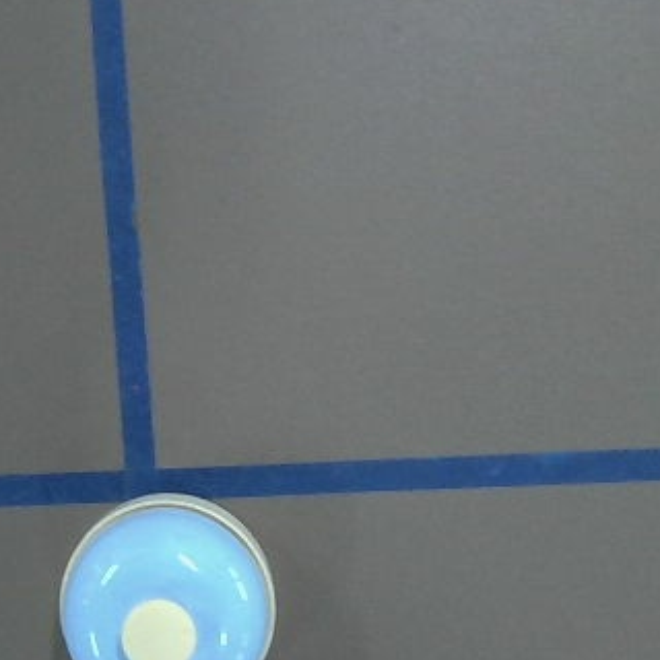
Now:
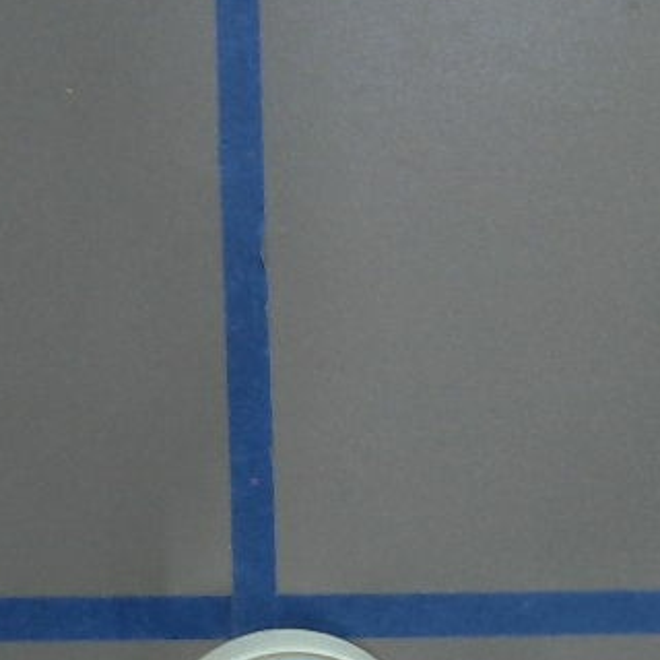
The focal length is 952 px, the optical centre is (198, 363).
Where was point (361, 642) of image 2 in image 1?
[218, 501]
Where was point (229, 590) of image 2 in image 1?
[122, 467]
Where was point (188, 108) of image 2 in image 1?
[79, 120]
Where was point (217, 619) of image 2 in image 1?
[114, 488]
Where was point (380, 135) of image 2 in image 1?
[218, 132]
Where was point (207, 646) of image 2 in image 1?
[107, 507]
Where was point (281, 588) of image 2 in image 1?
[159, 465]
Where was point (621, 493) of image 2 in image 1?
[404, 387]
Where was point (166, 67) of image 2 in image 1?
[61, 90]
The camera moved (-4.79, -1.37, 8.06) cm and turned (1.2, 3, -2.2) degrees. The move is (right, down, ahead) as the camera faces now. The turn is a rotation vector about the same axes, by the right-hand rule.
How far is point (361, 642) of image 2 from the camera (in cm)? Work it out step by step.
Same point in image 1: (218, 501)
Lens distortion: small
Without the rotation = (218, 501) rotated by (-1.2, -3, 2.2) degrees = (162, 521)
Disparity in x = 162 − 361 = -199 px
Pixels from centre = 162 − 198 = -36 px
Depth = (focal length × move right − pixels from centre × move ahead) ÷ disparity = (952 × (-4.79) − (-36) × 8.06) ÷ (-199) = (-4560.08 − (-290.16)) ÷ (-199) = -4269.92 ÷ (-199) = 21.5 cm
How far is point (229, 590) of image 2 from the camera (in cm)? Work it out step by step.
Same point in image 1: (122, 467)
Lens distortion: small
Without the rotation = (122, 467) rotated by (-1.2, -3, 2.2) degrees = (67, 484)
Disparity in x = 67 − 229 = -162 px
Pixels from centre = 67 − 198 = -131 px
Depth = (focal length × move right − pixels from centre × move ahead) ÷ disparity = (952 × (-4.79) − (-131) × 8.06) ÷ (-162) = (-4560.08 − (-1055.86)) ÷ (-162) = -3504.22 ÷ (-162) = 21.6 cm
